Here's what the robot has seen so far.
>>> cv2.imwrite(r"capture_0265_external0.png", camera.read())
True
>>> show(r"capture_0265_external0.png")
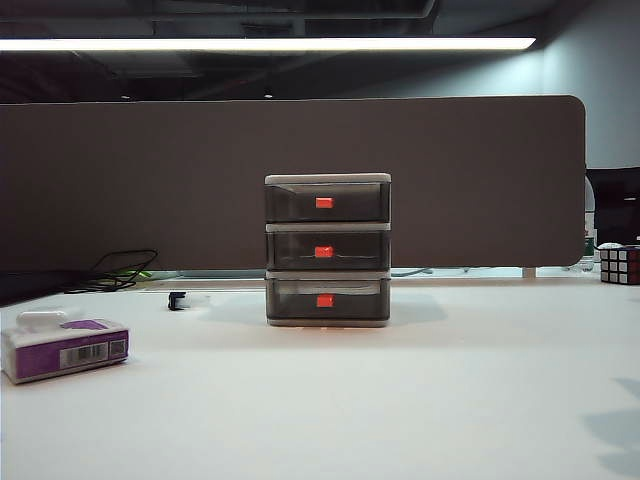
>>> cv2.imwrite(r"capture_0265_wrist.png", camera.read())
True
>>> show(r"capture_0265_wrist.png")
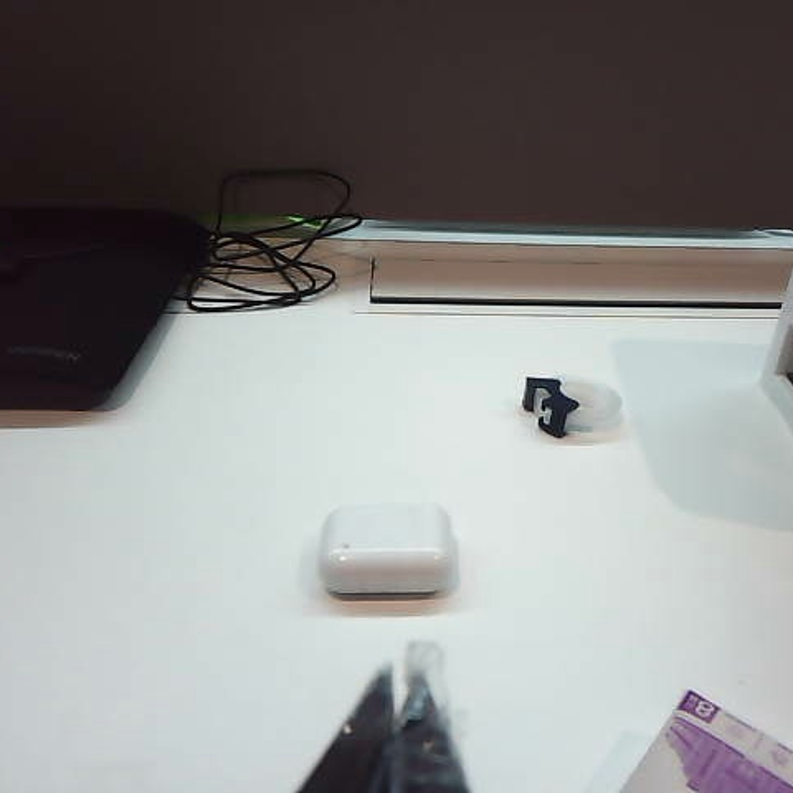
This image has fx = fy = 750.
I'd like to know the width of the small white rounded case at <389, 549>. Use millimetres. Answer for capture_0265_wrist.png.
39 mm
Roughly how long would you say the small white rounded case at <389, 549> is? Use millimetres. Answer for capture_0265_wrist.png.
56 mm
